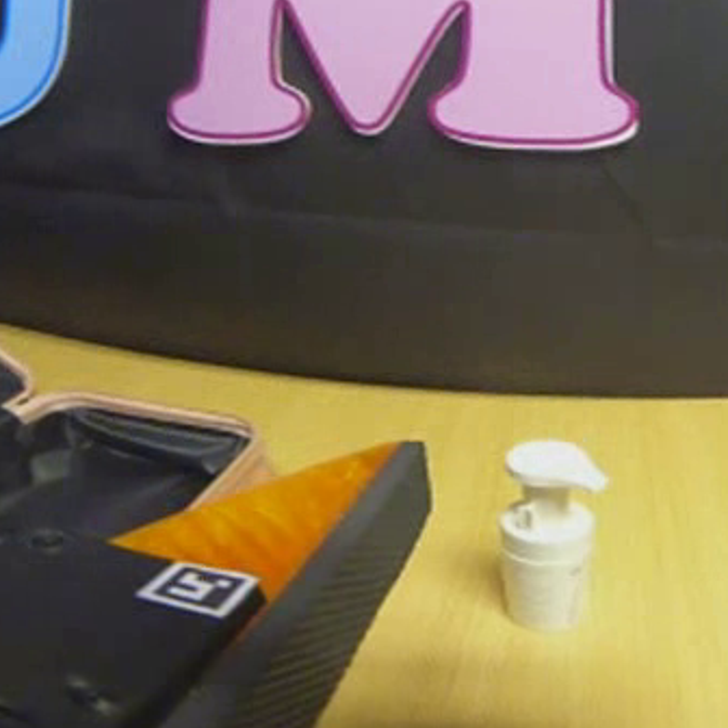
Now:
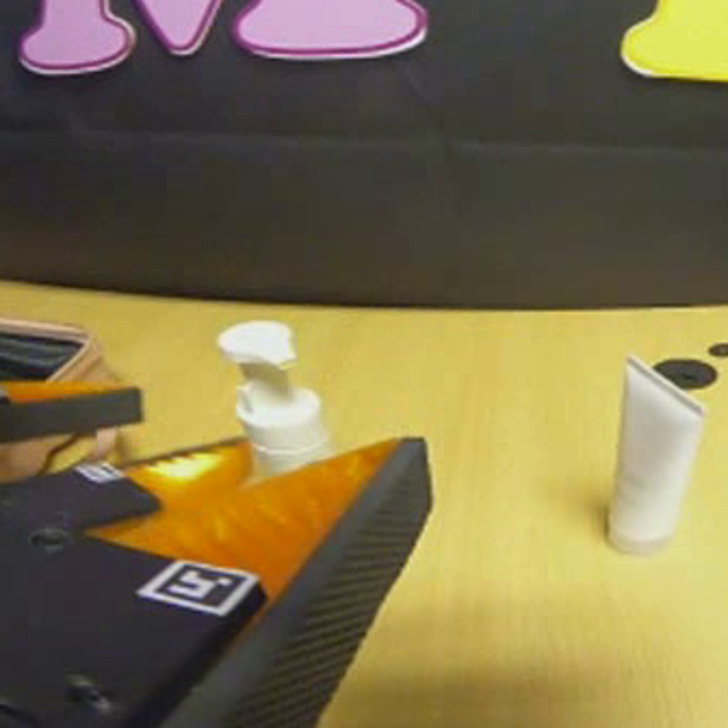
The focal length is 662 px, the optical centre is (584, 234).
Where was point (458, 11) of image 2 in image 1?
[665, 105]
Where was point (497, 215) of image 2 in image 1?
[691, 309]
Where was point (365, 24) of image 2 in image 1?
[573, 115]
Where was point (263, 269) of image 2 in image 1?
[436, 354]
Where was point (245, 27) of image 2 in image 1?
[442, 109]
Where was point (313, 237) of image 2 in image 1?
[494, 327]
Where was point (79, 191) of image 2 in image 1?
[214, 264]
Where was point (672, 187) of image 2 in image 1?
out of view
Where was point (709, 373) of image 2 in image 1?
out of view
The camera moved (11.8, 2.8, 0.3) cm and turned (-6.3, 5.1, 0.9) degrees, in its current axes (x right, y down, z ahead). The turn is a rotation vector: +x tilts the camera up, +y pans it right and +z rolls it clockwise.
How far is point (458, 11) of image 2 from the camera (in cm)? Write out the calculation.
In image 1: (665, 105)
Lens distortion: too large to triangulate
Estimated depth: about 46.9 cm
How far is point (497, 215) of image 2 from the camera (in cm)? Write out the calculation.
In image 1: (691, 309)
Lens distortion: too large to triangulate
Estimated depth: about 56.8 cm
